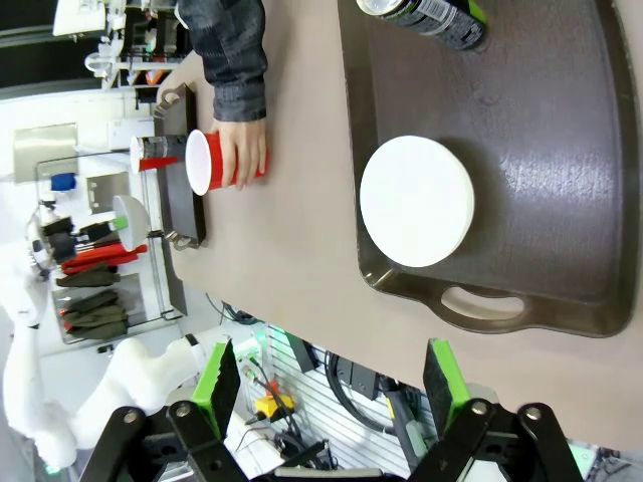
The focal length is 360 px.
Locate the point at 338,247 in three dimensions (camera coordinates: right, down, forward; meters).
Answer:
(0.015, -0.002, 0.474)

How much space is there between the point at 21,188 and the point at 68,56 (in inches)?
64.58

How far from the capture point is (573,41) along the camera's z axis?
0.207 meters

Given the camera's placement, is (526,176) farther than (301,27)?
No

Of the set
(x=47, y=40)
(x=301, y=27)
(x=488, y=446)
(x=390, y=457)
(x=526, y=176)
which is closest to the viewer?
(x=488, y=446)

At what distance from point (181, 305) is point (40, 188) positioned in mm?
2237

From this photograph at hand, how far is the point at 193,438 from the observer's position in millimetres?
82

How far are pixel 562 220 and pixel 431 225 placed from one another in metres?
0.112

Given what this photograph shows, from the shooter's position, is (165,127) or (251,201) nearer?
(251,201)

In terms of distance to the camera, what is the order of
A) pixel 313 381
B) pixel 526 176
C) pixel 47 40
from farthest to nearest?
pixel 47 40
pixel 313 381
pixel 526 176

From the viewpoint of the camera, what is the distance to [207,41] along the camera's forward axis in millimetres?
400

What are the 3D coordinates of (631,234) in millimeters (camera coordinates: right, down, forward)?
(227, -11, 204)

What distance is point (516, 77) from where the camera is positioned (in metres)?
0.255

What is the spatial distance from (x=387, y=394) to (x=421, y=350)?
0.793 feet

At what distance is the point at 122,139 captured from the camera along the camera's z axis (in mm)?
3774

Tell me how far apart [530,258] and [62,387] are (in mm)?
4846

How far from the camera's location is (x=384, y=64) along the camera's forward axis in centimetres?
35.5

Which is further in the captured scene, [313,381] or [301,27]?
[313,381]

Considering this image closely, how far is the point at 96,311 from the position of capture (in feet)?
11.494

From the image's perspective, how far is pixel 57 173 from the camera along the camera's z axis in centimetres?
334.6

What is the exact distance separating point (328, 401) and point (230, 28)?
0.785 meters

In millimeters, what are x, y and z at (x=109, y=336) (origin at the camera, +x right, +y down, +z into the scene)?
(-2479, 1002, 3575)

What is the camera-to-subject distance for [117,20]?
200.0 cm
